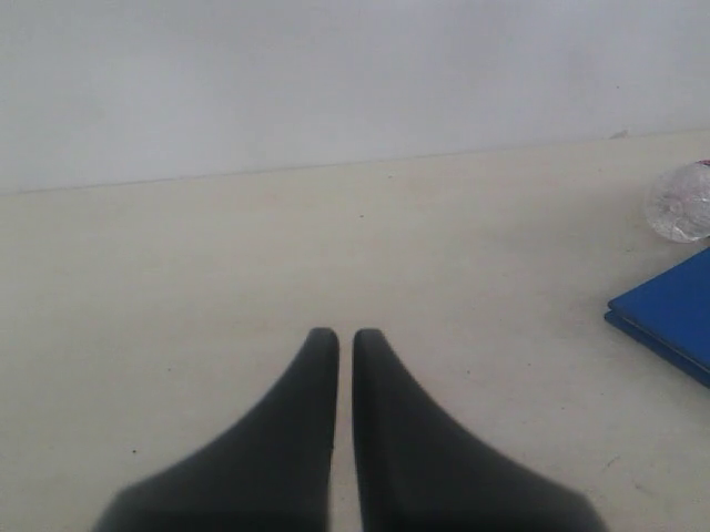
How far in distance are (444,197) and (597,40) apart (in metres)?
0.255

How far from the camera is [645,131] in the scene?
2.306 feet

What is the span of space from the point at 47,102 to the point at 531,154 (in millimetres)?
582

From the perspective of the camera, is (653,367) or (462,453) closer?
(462,453)

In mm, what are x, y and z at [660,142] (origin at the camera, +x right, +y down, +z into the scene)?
(381, -123, 683)

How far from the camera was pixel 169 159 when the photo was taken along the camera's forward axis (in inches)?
27.18

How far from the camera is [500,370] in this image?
1.229 feet

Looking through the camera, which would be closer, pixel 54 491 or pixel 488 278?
pixel 54 491

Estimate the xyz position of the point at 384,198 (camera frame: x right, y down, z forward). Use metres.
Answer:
(0.035, -0.048, 0.615)

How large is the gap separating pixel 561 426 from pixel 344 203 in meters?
0.350

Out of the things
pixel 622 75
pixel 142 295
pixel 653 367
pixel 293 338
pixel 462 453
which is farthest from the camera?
pixel 622 75

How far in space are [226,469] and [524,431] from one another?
306mm

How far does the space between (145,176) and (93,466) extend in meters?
0.442

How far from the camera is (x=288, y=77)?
63.5 centimetres

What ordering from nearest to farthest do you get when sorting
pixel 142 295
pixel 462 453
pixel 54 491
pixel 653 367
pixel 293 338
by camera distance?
pixel 462 453
pixel 54 491
pixel 653 367
pixel 293 338
pixel 142 295

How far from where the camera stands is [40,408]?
0.381 metres

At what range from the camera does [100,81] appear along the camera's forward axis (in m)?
0.627

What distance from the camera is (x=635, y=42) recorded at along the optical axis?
63.3 centimetres

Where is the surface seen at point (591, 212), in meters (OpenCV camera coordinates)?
(0.239, -0.029, 0.551)

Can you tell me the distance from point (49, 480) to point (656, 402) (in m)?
0.372

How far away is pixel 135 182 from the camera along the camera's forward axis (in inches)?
28.05

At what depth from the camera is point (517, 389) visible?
14.13 inches

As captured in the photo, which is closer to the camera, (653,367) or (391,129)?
(653,367)
